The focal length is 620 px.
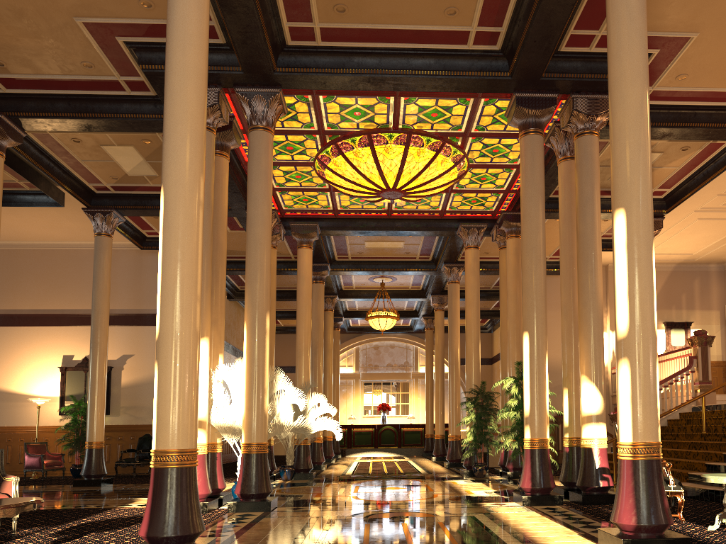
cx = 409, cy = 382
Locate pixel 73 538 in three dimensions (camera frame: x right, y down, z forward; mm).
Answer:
(-3430, 1604, 6293)

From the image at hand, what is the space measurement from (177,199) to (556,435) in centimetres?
1611

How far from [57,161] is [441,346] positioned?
13243 mm

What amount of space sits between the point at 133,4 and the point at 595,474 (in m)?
8.43

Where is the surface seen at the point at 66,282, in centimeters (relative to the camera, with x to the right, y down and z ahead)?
(-938, -267, 1667)

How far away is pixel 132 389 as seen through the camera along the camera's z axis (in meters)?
16.6

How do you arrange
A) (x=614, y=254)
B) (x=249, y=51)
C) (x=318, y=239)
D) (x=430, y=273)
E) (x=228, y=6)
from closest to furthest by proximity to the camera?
(x=614, y=254) → (x=228, y=6) → (x=249, y=51) → (x=318, y=239) → (x=430, y=273)

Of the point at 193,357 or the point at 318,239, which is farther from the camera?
the point at 318,239

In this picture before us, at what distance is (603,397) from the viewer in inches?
344

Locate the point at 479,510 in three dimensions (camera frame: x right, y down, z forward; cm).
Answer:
(91, 168, 806)

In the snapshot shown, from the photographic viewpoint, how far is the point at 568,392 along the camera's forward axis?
377 inches

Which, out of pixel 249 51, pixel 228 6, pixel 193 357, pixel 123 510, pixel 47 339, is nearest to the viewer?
pixel 193 357

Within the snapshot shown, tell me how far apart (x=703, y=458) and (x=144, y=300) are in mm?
14222

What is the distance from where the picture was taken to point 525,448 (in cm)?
871

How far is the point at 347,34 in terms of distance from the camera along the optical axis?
26.3 feet

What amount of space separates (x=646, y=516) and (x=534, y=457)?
350cm

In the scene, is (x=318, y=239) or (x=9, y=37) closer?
(x=9, y=37)

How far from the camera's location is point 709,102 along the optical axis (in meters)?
9.80

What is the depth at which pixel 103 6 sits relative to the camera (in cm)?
743

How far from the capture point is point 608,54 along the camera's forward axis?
5.64 meters

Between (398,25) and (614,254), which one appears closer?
(614,254)

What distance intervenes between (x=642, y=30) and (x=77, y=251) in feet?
52.0

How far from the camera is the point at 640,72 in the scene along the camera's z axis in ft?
17.9
